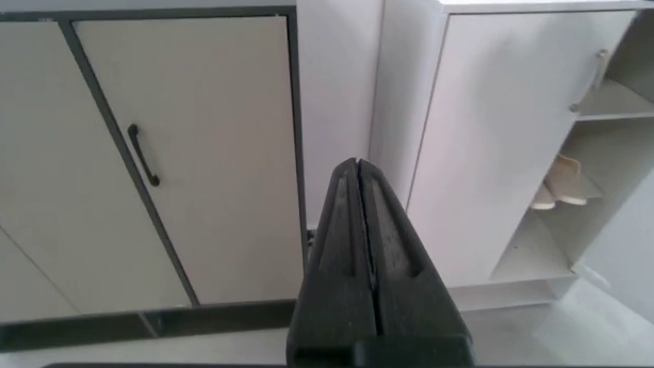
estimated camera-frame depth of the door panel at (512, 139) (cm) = 50.6
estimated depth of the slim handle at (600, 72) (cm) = 44.3
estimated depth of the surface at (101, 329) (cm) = 74.9
